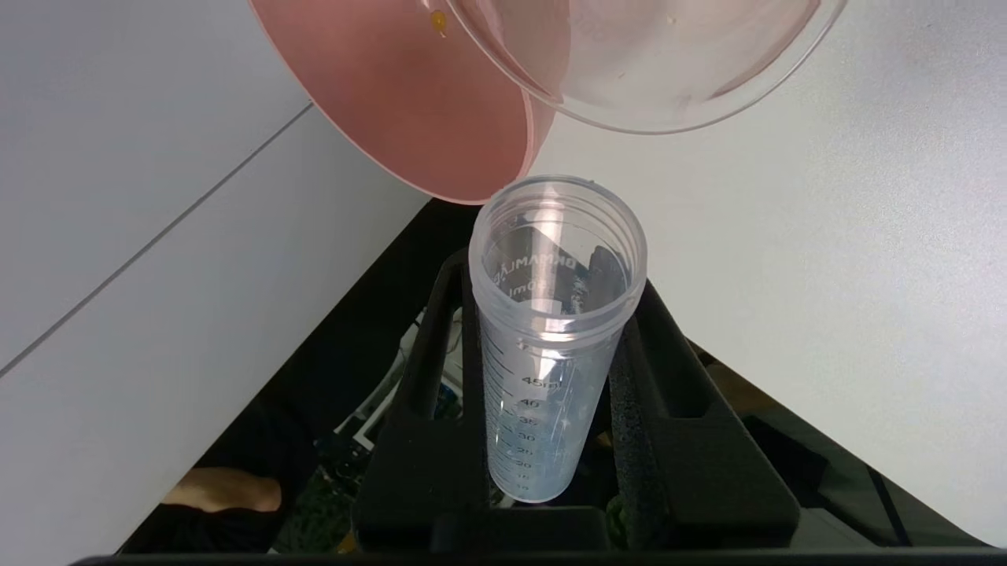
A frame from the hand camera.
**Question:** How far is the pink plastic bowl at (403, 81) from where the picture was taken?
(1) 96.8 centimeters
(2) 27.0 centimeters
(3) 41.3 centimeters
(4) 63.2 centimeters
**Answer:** 2

